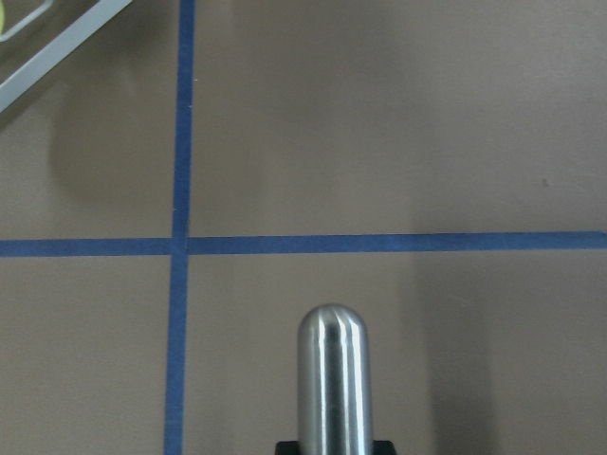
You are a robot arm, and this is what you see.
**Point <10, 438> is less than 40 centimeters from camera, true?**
Yep.

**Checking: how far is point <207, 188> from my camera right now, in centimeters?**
25.2 centimeters.

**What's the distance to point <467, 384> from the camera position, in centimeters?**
22.6 centimeters.

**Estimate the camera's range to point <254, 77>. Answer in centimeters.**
26.3 centimeters.

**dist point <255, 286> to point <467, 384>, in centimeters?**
12.1 centimeters.

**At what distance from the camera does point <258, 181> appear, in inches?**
9.9 inches.

